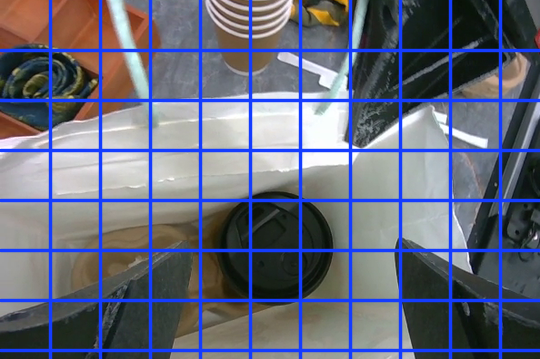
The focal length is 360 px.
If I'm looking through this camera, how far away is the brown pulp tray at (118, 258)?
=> Roughly 34.4 centimetres from the viewpoint.
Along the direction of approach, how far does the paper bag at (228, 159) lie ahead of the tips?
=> That'd be 5.0 centimetres.
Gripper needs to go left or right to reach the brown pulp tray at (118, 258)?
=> Left for the brown pulp tray at (118, 258).
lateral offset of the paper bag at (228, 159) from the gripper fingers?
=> About 3.2 centimetres to the left, I think.
